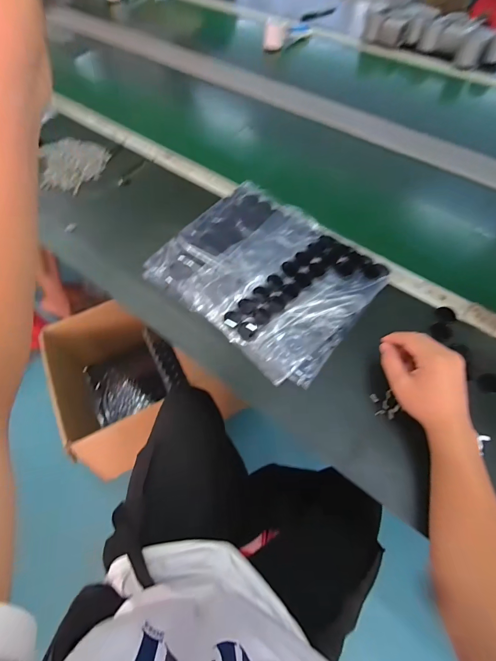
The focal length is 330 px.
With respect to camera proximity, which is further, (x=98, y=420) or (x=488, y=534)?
(x=98, y=420)

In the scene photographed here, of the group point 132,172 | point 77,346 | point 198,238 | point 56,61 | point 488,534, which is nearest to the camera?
point 488,534

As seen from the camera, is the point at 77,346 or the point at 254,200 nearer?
the point at 254,200

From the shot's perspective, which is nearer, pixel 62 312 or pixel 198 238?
pixel 198 238

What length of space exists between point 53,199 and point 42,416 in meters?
0.697

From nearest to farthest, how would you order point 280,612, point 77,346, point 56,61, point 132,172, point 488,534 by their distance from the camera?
1. point 488,534
2. point 280,612
3. point 132,172
4. point 77,346
5. point 56,61

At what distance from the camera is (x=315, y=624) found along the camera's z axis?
494 mm

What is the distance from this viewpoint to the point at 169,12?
5.240 feet

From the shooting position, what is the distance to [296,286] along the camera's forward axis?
0.538 meters

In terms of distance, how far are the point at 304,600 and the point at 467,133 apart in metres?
1.238

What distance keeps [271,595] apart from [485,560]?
0.289 metres

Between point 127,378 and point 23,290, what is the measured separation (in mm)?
1010

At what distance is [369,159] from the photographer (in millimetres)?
1025

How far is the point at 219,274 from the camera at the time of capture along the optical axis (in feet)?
1.904

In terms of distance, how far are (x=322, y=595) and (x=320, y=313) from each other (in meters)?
0.437

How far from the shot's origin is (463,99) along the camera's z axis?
3.165 ft

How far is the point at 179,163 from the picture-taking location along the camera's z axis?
29.51 inches

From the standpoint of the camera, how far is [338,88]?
1072 millimetres

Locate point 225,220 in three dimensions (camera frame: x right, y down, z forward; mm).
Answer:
(-42, -207, 633)

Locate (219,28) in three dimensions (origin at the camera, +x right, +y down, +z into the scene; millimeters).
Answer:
(-140, -1481, 1641)

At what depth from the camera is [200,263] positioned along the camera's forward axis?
590 millimetres

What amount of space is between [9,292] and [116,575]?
444 mm

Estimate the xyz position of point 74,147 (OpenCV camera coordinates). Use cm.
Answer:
(-39.4, -41.7, 76.0)
